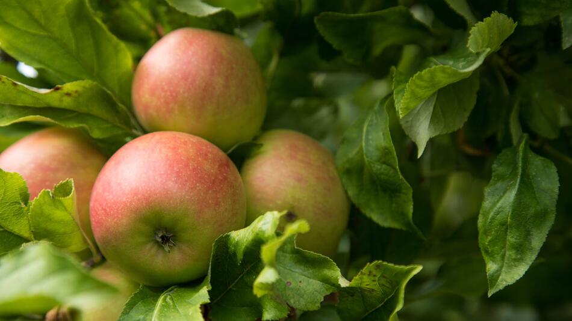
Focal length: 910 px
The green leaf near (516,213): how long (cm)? 7.7 centimeters
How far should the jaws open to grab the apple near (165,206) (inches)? 2.9 inches
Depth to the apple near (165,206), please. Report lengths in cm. 42.3 centimeters
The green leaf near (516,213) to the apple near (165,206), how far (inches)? 6.7 inches
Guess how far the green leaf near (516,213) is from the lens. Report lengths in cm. 44.4 centimeters
